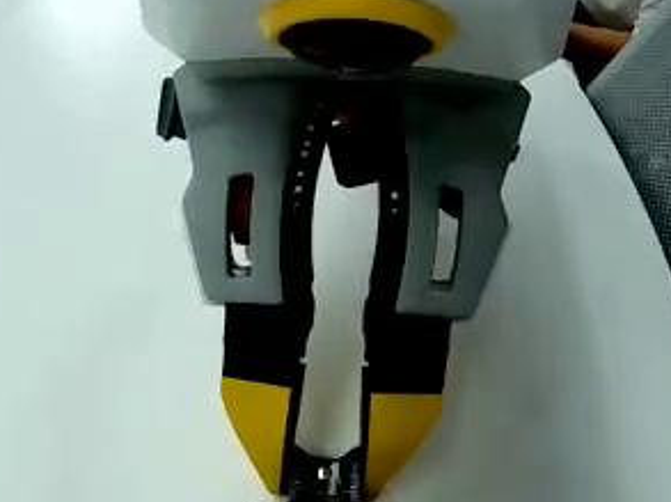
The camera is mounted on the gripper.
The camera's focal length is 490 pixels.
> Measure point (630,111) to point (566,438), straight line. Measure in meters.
0.253 m
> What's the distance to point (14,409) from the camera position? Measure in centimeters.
17.2 cm
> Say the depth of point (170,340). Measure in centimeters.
19.6 cm
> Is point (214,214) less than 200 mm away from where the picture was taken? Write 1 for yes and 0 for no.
1
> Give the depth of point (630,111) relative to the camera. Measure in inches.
11.8 in
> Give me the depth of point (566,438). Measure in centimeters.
17.4 cm
